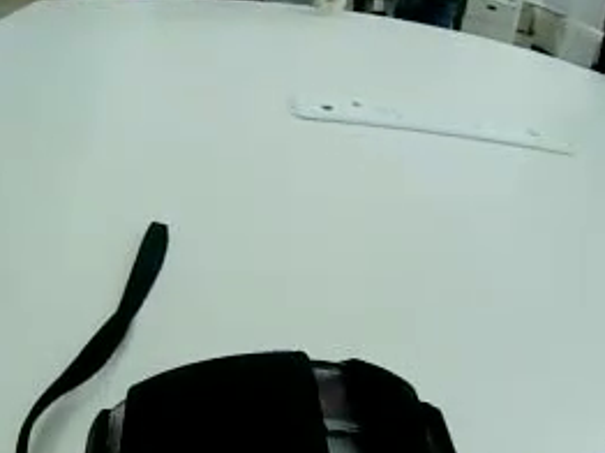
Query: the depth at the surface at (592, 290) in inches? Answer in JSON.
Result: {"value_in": 10.9}
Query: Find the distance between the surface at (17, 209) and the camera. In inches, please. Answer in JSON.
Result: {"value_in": 10.3}
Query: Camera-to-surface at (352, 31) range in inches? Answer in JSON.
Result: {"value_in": 31.6}
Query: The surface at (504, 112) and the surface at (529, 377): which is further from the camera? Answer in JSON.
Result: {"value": "surface at (504, 112)"}
